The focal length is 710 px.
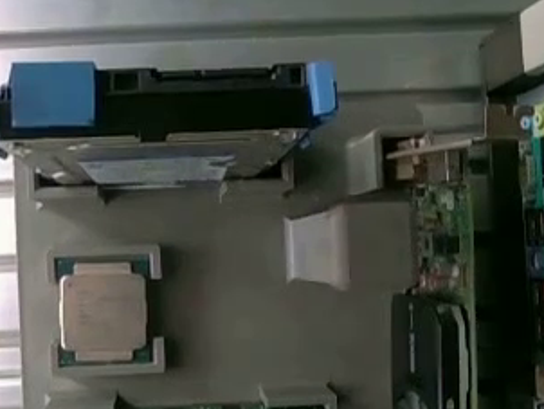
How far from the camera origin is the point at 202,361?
366 millimetres

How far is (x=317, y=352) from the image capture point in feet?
1.23

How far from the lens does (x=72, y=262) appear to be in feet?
1.15

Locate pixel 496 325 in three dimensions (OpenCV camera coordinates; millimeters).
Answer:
(120, 65, 395)

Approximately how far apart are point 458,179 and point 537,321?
11.1 centimetres

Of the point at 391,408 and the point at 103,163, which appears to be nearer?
the point at 103,163

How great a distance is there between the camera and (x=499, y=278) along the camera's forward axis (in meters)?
0.39

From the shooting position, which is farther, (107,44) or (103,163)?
(107,44)

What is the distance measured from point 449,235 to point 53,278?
191 millimetres

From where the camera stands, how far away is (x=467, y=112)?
0.40m

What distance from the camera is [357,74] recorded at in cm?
39.6

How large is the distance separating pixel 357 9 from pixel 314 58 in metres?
0.04

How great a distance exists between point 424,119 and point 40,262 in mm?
220

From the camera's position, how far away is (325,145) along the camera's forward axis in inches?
15.18

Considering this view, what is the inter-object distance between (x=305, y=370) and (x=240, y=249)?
0.07 meters

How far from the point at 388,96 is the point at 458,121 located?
0.04 m

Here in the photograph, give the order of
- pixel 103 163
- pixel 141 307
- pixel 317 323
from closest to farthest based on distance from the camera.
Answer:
pixel 103 163 < pixel 141 307 < pixel 317 323

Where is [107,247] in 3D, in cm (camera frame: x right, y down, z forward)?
(-8.4, 2.2, 35.4)

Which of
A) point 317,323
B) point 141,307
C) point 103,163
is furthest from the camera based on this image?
point 317,323

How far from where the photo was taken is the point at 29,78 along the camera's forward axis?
216mm

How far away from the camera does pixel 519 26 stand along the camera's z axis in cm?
35.2

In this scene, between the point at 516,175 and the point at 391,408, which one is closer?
the point at 391,408

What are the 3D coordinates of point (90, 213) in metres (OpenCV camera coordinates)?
(-0.095, 0.005, 0.364)
